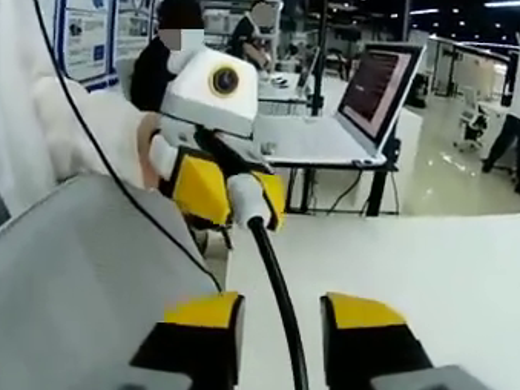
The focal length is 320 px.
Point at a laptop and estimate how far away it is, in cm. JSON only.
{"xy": [350, 138], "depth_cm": 74.3}
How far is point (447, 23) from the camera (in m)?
5.052
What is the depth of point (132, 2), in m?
2.468
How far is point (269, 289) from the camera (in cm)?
45.5
